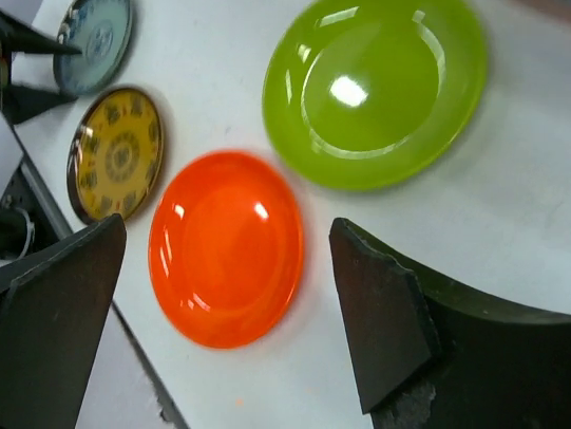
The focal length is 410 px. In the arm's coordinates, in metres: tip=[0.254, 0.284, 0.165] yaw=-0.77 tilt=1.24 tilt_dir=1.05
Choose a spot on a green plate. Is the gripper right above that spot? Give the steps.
Green plate: pixel (376, 77)
Where the gripper would land: (368, 258)
Gap right in the picture ≈ 0.017 m
Gap up in the picture ≈ 0.119 m
Picture right, in the arm's axes = (cos(yaw), sin(yaw)) = (cos(-0.77), sin(-0.77)) = (0.718, -0.696)
Picture up, in the arm's axes = (-sin(yaw), cos(yaw)) = (0.696, 0.718)
Move = gap right × picture right + gap up × picture up = 0.017 × (0.718, -0.696) + 0.119 × (0.696, 0.718) = (0.095, 0.074) m
New position = tip + move = (0.254, 0.284) + (0.095, 0.074) = (0.349, 0.358) m
Length of the move = √(0.095² + 0.074²) = 0.120 m
Lined up (within 0.02 m)? 0.120 ≥ 0.02, so no
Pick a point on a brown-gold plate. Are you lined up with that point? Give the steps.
Brown-gold plate: pixel (115, 154)
Where the gripper would land: (368, 258)
Gap right in the picture ≈ -0.261 m
Gap up in the picture ≈ 0.119 m
Picture right, in the arm's axes = (cos(yaw), sin(yaw)) = (cos(-0.77), sin(-0.77)) = (0.718, -0.696)
Picture up, in the arm's axes = (-sin(yaw), cos(yaw)) = (0.696, 0.718)
Move = gap right × picture right + gap up × picture up = -0.261 × (0.718, -0.696) + 0.119 × (0.696, 0.718) = (-0.105, 0.267) m
New position = tip + move = (0.254, 0.284) + (-0.105, 0.267) = (0.149, 0.551) m
Length of the move = √((-0.105)² + 0.267²) = 0.287 m
Lined up (within 0.02 m)? 0.287 ≥ 0.02, so no
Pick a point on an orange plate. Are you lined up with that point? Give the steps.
Orange plate: pixel (226, 234)
Where the gripper would land: (368, 258)
Gap right in the picture ≈ -0.112 m
Gap up in the picture ≈ 0.024 m
Picture right, in the arm's axes = (cos(yaw), sin(yaw)) = (cos(-0.77), sin(-0.77)) = (0.718, -0.696)
Picture up, in the arm's axes = (-sin(yaw), cos(yaw)) = (0.696, 0.718)
Move = gap right × picture right + gap up × picture up = -0.112 × (0.718, -0.696) + 0.024 × (0.696, 0.718) = (-0.064, 0.095) m
New position = tip + move = (0.254, 0.284) + (-0.064, 0.095) = (0.190, 0.379) m
Length of the move = √((-0.064)² + 0.095²) = 0.115 m
Lined up (within 0.02 m)? 0.115 ≥ 0.02, so no
